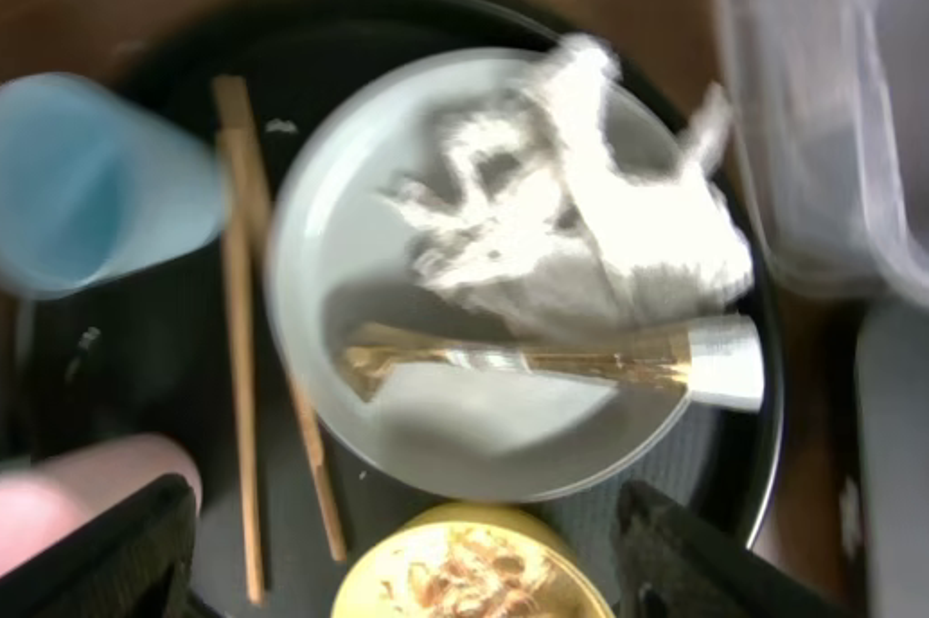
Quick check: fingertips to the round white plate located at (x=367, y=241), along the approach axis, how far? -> 186 mm
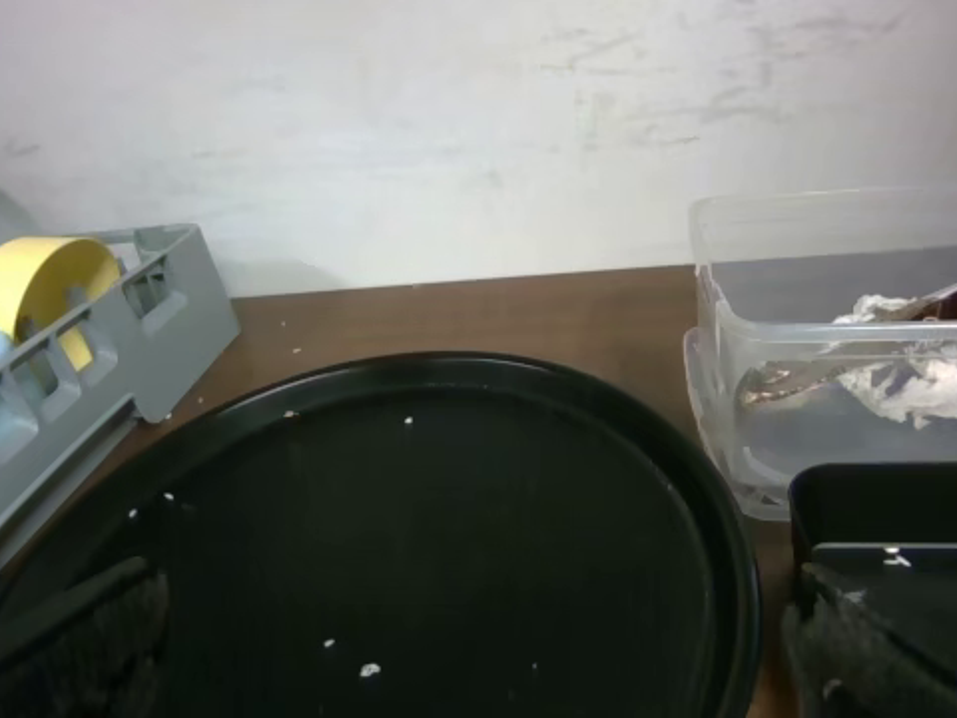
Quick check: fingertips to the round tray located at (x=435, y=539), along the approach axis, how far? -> 191 mm
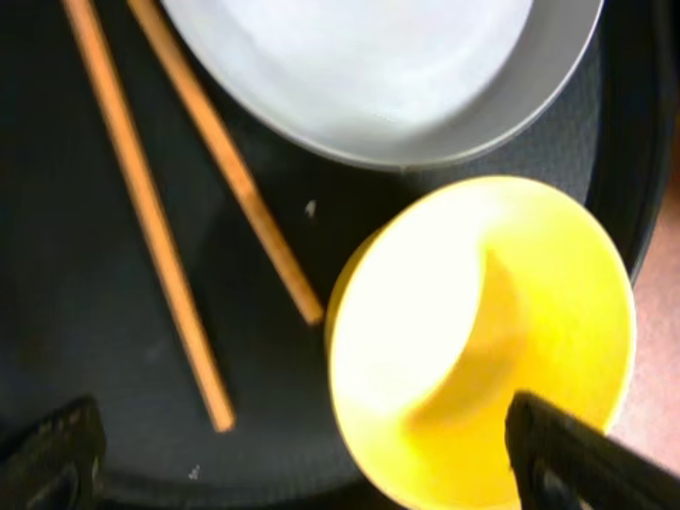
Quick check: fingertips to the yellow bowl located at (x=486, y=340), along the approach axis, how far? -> 99 mm
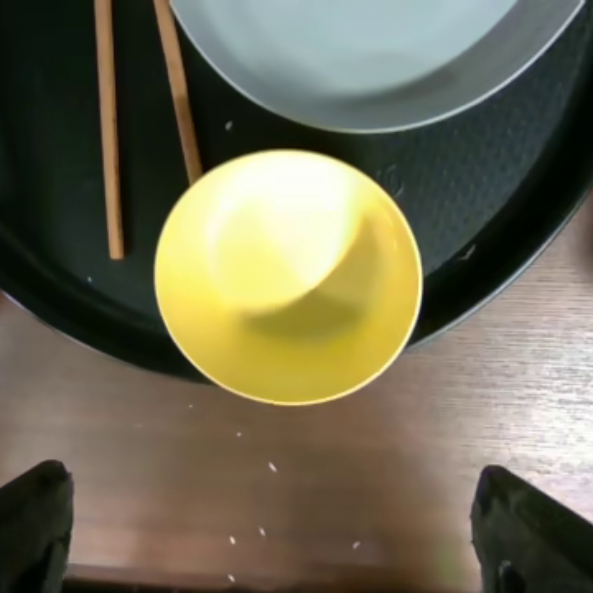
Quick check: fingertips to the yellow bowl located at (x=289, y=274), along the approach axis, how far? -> 189 mm
